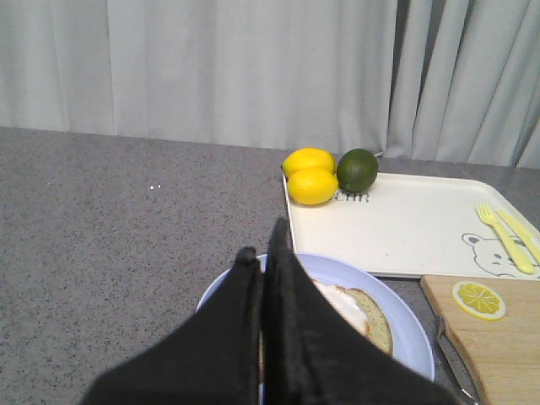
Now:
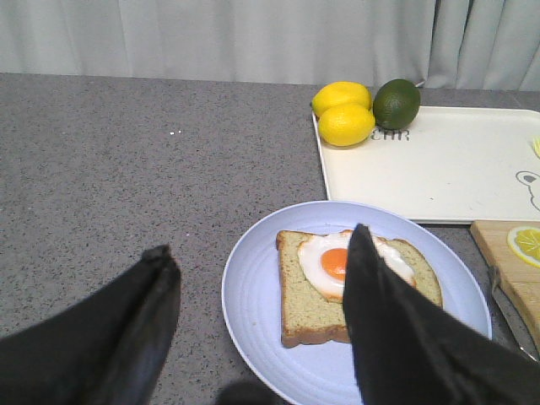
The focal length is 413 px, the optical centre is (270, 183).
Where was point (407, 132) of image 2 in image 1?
[366, 195]
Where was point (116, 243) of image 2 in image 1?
[93, 287]
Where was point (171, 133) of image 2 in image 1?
[151, 187]
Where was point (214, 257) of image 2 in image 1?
[186, 302]
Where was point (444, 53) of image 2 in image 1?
[399, 128]
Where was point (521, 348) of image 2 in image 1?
[463, 389]
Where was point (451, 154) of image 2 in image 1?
[406, 216]
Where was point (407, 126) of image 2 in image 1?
[366, 190]
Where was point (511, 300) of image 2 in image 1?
[455, 346]
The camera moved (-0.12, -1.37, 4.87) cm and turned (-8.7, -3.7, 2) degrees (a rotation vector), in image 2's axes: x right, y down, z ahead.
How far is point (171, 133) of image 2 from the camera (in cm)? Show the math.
Match in image 1: (151, 187)
Lens distortion: small
Corrected for the turn = (151, 187) rotated by (8.7, 3.7, -2) degrees = (178, 128)
Shift in x = 178 − 171 = 7 px, too small to triangulate
Depth ≈ 59.9 cm
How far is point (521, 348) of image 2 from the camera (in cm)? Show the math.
Match in image 1: (463, 389)
Lens distortion: small
Corrected for the turn = (463, 389) rotated by (8.7, 3.7, -2) degrees = (490, 314)
Shift in y = 314 − 348 = -34 px
Pixels from centre = 314 − 183 = 131 px
Depth = (focal length × move down − pixels from centre × move ahead) ÷ shift = (413 × (-1.37) − 131 × 4.87) ÷ (-34) = (-565.81 − 637.97) ÷ (-34) = -1203.78 ÷ (-34) = 35.4 cm
